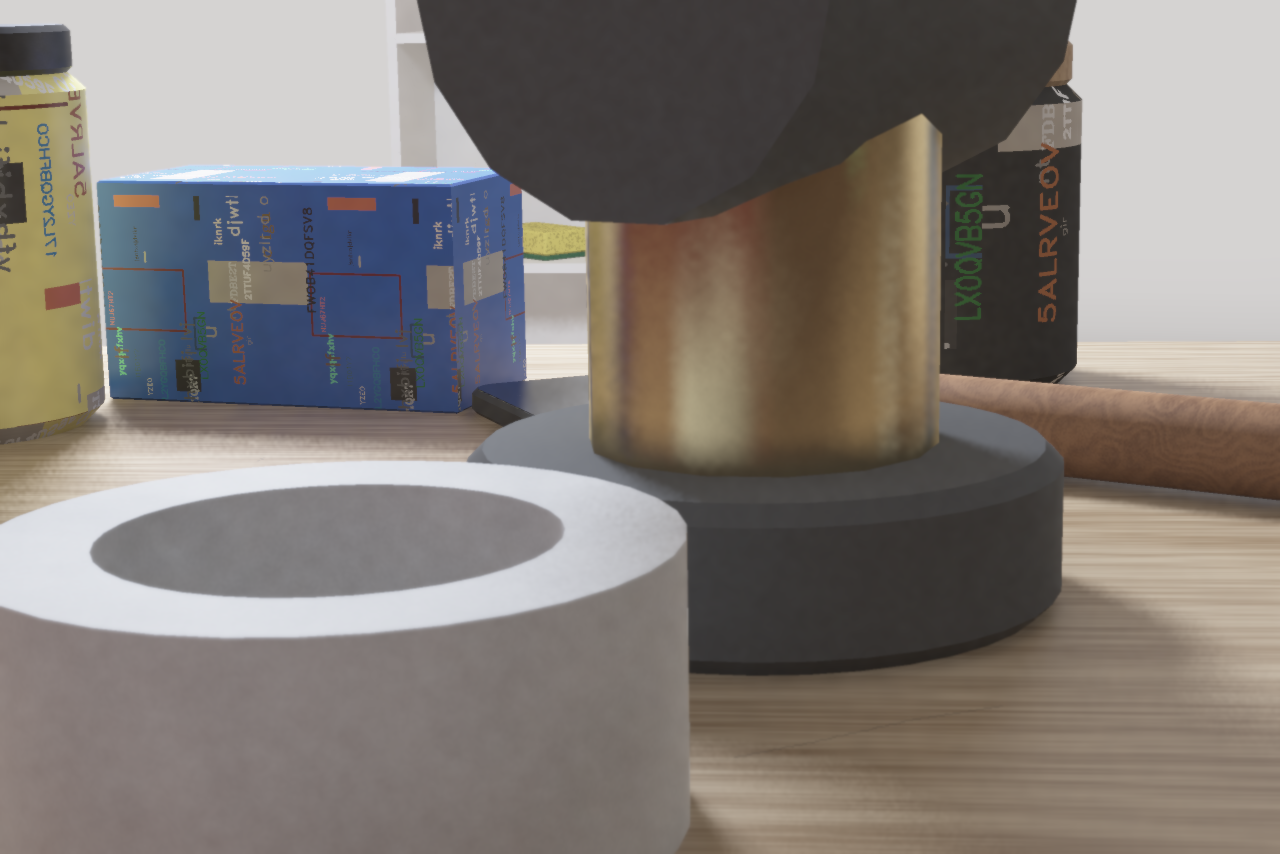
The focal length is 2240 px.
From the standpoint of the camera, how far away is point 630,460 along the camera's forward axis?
47.3 centimetres

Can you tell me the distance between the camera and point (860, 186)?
453mm

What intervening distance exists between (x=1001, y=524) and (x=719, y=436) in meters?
0.060

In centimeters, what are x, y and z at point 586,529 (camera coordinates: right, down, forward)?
(-0.9, 1.7, 36.4)

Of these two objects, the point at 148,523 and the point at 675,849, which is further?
the point at 148,523

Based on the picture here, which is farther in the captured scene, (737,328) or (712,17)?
(737,328)

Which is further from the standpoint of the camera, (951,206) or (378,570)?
(951,206)

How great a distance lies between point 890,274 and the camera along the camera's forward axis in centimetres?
46.2

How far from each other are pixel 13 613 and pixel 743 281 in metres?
0.181

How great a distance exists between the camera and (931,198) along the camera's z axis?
1.553 ft

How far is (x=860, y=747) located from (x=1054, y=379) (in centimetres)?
36.3

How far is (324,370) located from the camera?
2.402 ft

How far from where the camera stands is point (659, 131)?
1.423ft

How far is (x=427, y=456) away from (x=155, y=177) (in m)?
0.166

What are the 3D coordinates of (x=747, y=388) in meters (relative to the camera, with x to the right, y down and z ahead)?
(0.022, -0.008, 0.457)

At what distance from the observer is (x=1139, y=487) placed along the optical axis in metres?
0.601

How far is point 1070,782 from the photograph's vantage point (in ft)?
1.253

